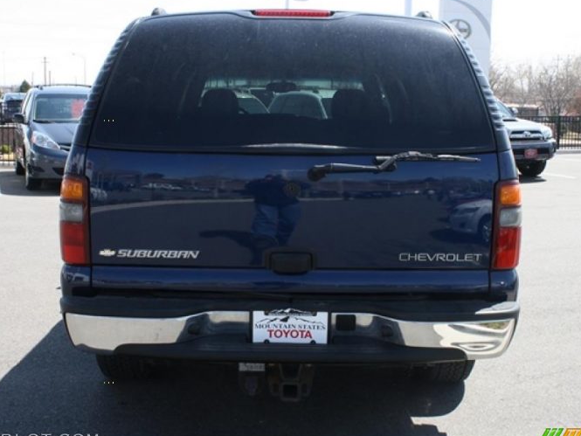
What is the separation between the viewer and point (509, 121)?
1639cm

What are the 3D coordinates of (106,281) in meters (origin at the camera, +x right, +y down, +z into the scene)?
(-0.83, 0.29, 3.40)

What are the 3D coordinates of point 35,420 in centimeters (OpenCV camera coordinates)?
(-133, 105, 393)

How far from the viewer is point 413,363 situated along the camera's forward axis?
345cm

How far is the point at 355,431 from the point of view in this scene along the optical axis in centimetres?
396

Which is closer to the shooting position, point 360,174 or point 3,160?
point 360,174

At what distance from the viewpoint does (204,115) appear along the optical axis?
3431 mm

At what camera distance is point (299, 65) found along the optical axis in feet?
11.9

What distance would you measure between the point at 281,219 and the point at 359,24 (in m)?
1.11

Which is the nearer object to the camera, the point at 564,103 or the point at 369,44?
the point at 369,44

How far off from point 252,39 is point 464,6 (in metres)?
19.7

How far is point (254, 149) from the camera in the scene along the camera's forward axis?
3355 mm

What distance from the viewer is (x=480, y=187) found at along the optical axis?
3399mm

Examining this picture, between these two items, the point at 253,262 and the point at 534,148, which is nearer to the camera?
the point at 253,262

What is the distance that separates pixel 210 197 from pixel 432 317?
3.64ft

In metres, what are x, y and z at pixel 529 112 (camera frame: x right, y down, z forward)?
(12.90, -5.72, 41.07)

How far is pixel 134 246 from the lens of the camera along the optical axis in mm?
3386

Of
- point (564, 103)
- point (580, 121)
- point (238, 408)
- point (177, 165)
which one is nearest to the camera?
point (177, 165)

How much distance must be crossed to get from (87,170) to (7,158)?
620 inches

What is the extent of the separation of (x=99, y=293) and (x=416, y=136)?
1.60 meters

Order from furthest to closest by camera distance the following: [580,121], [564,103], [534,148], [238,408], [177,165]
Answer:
[564,103] → [580,121] → [534,148] → [238,408] → [177,165]

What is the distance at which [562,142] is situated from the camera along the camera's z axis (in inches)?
1047

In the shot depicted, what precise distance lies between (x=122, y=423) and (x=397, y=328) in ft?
5.19
